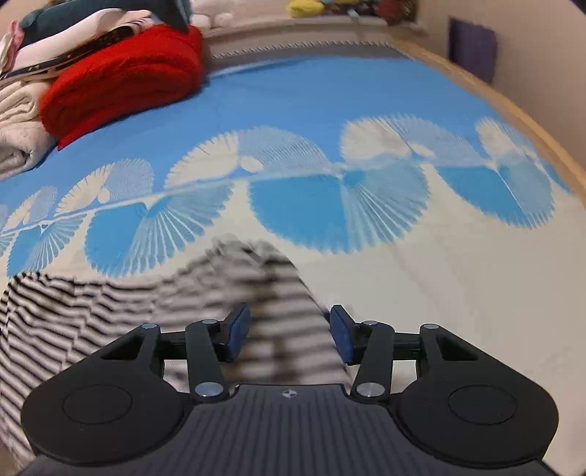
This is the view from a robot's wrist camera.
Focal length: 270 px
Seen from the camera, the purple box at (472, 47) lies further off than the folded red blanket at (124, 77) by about 5.6 in.
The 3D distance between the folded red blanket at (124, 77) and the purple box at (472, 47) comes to 48.7 in.
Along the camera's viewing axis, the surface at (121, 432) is 1.5 in out.
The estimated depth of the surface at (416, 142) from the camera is 16.5 in.
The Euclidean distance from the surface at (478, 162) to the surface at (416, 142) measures 4.6 in.
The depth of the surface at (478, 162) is 14.8 in.
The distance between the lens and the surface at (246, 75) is 28.8 in.
